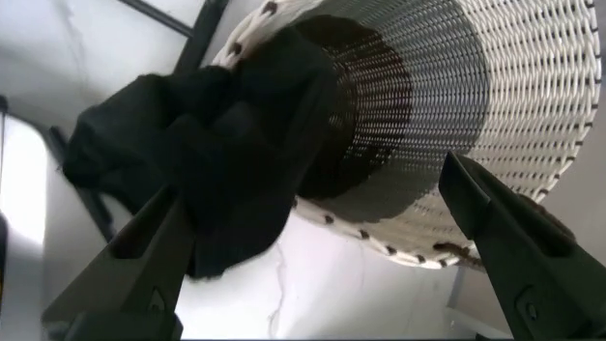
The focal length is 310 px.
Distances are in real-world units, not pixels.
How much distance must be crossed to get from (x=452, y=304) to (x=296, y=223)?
2.068 feet

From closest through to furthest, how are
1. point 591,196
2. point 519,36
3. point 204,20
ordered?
point 519,36, point 204,20, point 591,196

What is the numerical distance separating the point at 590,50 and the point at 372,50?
1.059 feet

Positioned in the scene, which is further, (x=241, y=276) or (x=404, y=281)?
(x=404, y=281)

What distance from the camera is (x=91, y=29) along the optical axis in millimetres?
511

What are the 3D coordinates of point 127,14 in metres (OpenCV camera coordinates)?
(-0.299, -0.266, 0.530)

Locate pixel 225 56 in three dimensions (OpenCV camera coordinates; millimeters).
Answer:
(-50, -73, 201)

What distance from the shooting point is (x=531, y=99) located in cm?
48.9

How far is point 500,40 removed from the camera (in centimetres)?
47.2

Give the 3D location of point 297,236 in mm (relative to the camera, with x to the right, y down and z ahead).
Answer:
(-14, 151, 724)

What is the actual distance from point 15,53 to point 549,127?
800 millimetres

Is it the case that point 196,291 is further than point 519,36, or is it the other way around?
point 196,291

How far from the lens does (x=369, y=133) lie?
70.2cm

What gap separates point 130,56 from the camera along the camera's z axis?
540mm

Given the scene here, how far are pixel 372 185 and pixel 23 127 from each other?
57.7cm

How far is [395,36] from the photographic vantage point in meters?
0.555

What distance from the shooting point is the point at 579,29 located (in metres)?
0.404

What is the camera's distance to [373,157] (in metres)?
0.663

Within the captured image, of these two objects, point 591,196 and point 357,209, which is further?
point 591,196

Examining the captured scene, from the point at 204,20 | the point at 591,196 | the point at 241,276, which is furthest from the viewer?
the point at 591,196

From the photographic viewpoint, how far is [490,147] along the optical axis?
495mm

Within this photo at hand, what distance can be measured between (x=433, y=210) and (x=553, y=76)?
282 mm

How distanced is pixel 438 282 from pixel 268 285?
56.2cm
